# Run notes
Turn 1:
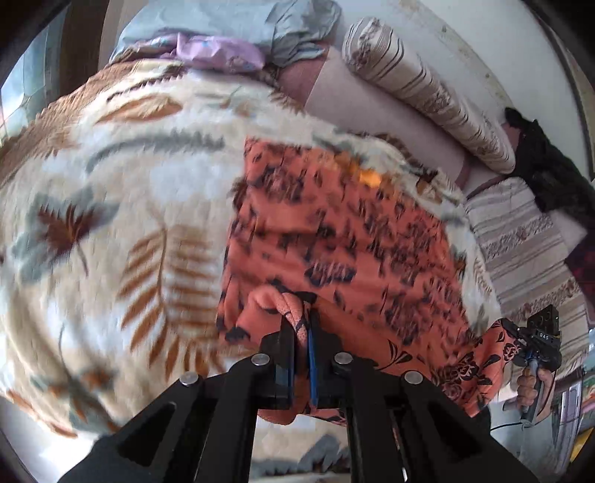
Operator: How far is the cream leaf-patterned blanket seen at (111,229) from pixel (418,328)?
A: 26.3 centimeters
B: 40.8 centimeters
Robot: B
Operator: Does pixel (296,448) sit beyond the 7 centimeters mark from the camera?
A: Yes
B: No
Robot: A
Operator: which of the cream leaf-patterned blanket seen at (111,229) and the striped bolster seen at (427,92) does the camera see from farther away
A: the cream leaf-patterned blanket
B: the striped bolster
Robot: B
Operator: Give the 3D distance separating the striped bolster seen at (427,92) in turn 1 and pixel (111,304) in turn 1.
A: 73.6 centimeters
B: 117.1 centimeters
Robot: A
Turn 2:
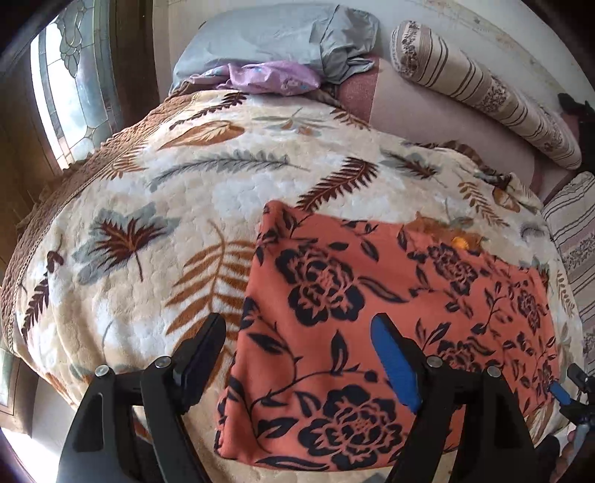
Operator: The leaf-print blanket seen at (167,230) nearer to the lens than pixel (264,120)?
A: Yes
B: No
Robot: A
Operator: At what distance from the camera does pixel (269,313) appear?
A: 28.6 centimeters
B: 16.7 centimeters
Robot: B
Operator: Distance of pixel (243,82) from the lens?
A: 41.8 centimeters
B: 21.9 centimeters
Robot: A
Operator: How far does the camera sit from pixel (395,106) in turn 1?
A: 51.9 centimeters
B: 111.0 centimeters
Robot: A
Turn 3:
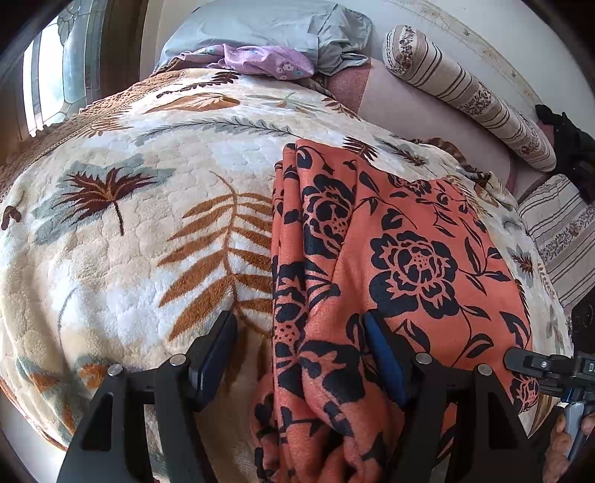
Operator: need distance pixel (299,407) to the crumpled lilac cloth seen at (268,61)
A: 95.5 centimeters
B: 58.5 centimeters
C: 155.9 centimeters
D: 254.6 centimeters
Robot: B
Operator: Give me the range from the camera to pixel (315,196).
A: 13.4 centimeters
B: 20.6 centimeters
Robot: A
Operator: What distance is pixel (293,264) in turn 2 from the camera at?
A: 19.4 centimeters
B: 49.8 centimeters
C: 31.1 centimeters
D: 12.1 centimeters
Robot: A
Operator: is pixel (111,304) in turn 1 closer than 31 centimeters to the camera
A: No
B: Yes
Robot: B
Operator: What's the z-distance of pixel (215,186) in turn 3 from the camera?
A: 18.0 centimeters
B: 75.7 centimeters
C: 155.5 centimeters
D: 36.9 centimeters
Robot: A
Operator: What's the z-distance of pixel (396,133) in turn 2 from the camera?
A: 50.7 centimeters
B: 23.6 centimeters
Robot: A
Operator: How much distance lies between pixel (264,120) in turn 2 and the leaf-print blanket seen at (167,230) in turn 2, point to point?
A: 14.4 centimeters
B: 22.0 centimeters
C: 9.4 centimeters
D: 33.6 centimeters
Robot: D
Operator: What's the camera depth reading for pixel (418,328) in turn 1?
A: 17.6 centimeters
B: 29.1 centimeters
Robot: B
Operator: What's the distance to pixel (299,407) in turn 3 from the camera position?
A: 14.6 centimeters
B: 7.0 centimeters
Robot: B
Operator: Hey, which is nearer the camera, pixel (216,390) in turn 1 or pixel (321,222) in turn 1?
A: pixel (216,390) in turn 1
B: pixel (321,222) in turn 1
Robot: A
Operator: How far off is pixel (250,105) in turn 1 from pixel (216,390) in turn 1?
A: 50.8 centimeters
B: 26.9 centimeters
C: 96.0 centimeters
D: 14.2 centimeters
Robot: A
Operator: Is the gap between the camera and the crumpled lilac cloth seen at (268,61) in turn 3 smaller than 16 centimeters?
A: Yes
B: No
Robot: B
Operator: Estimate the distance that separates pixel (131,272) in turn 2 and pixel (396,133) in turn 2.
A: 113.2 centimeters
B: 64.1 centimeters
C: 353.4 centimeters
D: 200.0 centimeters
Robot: B
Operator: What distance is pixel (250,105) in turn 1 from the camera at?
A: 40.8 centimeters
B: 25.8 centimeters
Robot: A
